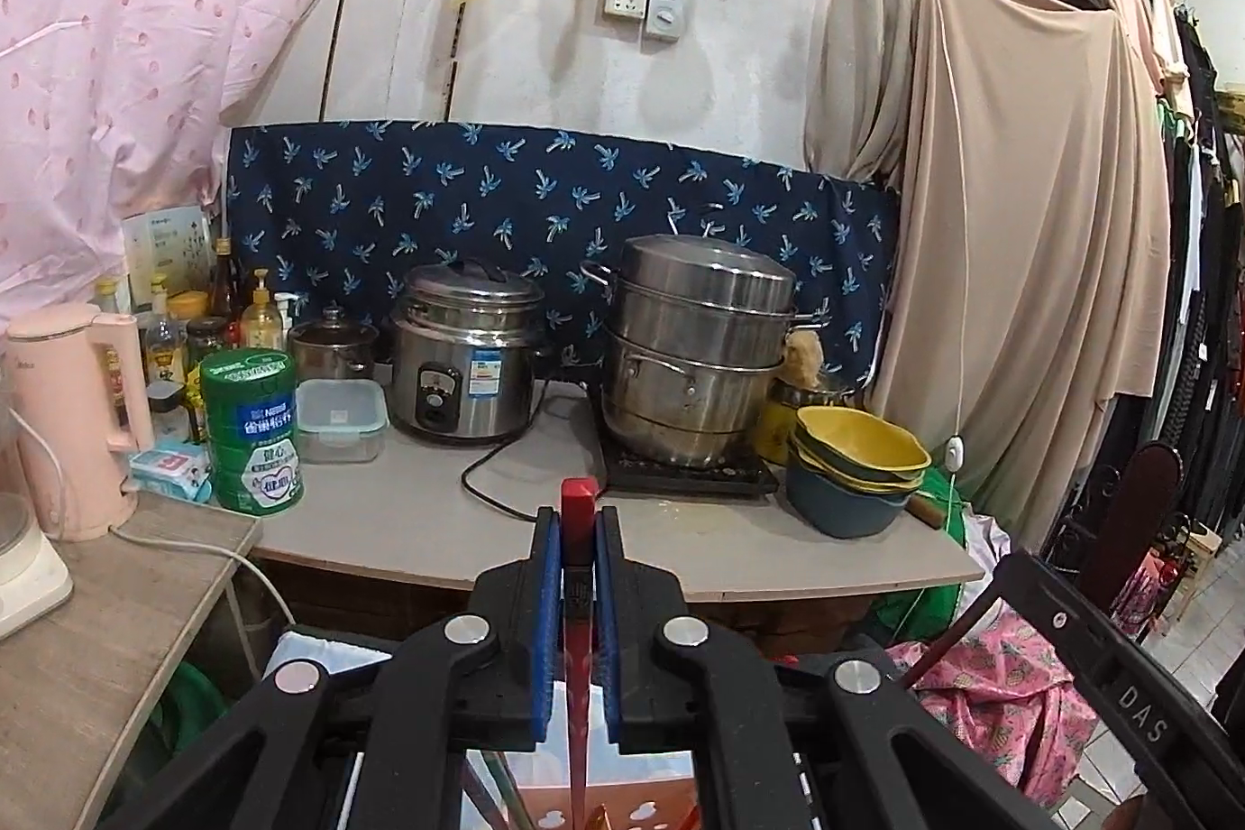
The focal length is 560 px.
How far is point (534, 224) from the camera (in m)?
1.032
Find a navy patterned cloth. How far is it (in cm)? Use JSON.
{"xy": [337, 208], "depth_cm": 100.3}
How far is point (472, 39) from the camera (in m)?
0.998
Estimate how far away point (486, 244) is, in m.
1.042
